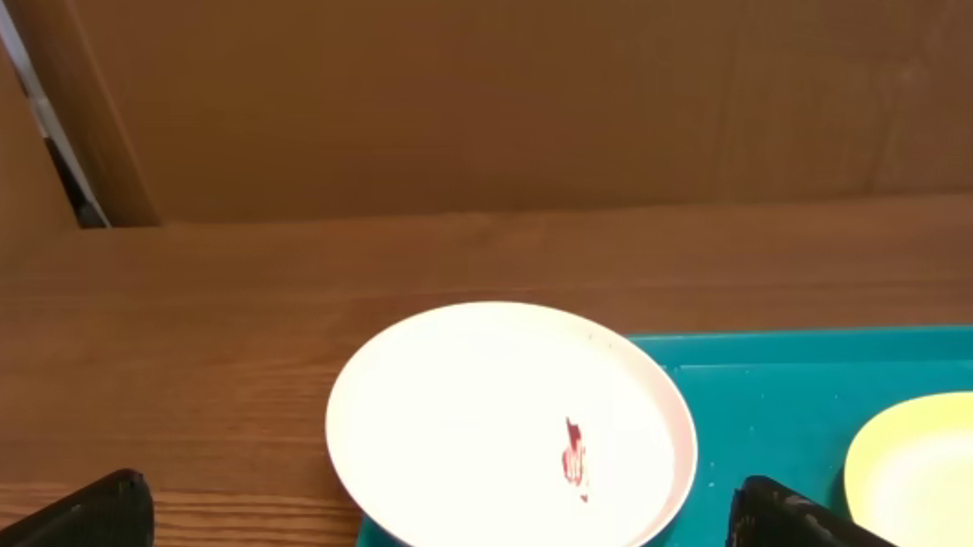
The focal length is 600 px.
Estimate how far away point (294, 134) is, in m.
0.637
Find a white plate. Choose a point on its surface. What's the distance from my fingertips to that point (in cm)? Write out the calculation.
Where the fingertips would meet: at (436, 502), depth ≈ 9.5 cm
White plate: at (469, 391), depth ≈ 34.3 cm
Ahead = object depth − fingertip depth = 34.3 − 9.5 = 24.8 cm
Right of the fingertips ≈ 1.6 cm
Down from the fingertips ≈ 2.4 cm
Distance = √(ahead² + right² + down²) = √(24.8² + 1.6² + 2.4²) = 25.0 cm
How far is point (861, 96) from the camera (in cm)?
51.4
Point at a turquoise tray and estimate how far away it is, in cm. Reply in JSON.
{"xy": [782, 390], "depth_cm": 34.4}
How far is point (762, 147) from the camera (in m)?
0.550
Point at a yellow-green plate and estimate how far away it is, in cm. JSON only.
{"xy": [935, 476], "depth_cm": 27.8}
